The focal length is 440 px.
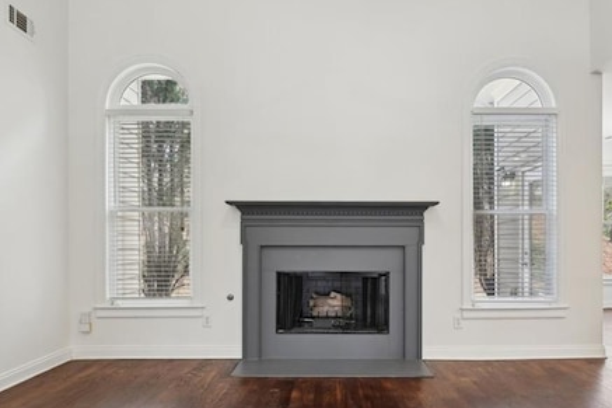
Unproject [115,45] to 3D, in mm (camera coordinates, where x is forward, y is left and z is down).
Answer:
(4216, 1709, -1415)

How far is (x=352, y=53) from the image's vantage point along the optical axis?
159 inches

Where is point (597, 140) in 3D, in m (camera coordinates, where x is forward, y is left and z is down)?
(3.85, -2.65, -0.57)

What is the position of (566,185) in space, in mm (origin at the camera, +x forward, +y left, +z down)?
(3839, -2375, -163)

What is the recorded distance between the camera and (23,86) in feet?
11.9

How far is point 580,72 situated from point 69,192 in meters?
4.77

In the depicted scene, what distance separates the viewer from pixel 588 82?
3919mm

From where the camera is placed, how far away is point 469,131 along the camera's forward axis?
3920 mm

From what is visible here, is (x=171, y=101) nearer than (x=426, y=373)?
No

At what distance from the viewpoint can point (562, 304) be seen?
375 centimetres

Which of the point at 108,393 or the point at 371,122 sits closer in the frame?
the point at 108,393

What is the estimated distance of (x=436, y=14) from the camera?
4034 mm

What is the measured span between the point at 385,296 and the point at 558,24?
2932mm

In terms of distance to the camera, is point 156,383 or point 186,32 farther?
point 186,32

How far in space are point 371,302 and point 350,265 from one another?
0.41 metres

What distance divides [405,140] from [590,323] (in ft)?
7.78

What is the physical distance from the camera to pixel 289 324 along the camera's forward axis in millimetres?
3960

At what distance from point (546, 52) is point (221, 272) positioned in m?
3.57

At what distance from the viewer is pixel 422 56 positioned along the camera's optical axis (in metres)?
4.01

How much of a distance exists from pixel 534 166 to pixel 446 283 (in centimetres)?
139

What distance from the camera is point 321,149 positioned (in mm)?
3982
